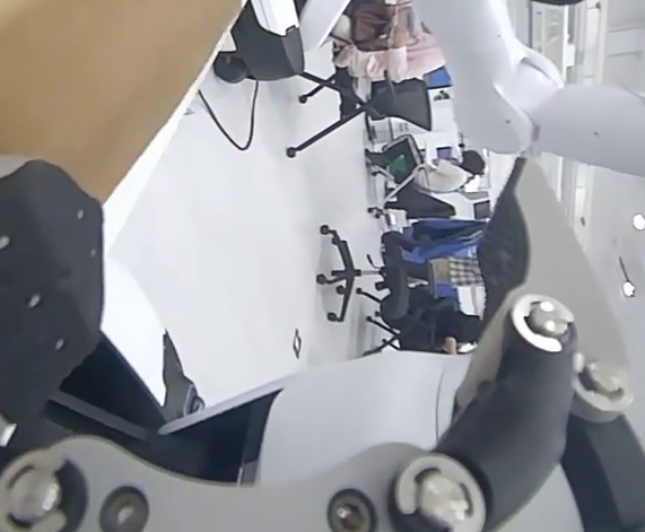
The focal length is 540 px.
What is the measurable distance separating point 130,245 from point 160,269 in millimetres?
191

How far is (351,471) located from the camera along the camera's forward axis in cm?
6.9

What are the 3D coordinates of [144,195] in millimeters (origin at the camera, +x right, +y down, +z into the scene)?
(-563, -212, 1677)

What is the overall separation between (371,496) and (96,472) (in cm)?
3.1

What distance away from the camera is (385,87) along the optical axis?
9.222 ft

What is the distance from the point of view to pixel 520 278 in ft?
0.336

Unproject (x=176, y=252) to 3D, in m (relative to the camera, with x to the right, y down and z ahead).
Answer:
(-0.503, -0.039, 1.891)

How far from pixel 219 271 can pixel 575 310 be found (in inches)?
85.45

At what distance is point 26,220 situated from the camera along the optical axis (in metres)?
0.083

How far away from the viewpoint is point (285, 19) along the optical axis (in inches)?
73.26

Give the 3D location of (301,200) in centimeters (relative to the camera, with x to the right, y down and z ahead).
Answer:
(-11.5, -37.9, 321.7)

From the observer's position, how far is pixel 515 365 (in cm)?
8.5

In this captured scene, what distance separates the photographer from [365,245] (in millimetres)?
4488

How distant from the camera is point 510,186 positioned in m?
0.118

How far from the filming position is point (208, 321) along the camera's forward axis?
212.9cm
